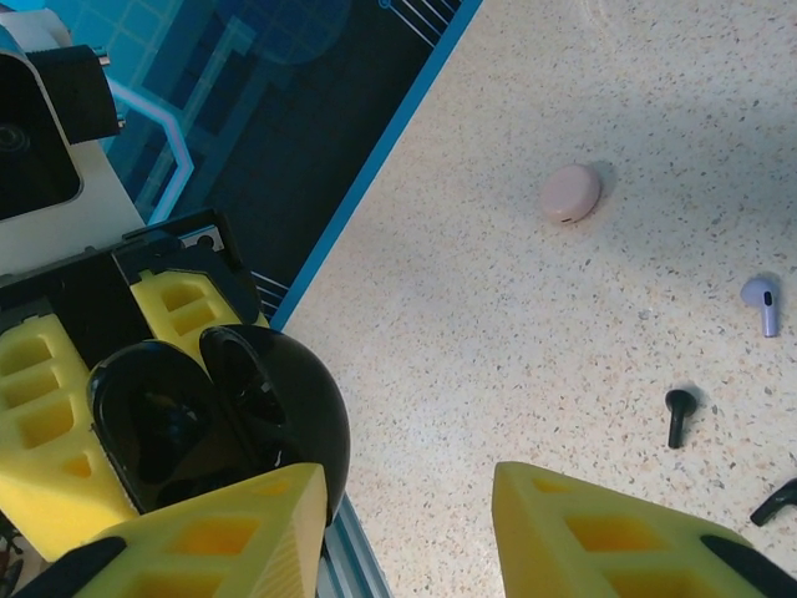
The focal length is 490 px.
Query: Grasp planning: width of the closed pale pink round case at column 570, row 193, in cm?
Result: Probably around 4.5 centimeters.
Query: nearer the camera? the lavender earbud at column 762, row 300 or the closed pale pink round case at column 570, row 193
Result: The lavender earbud is closest.
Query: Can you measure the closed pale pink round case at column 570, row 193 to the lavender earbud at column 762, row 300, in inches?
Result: Around 6.2 inches.
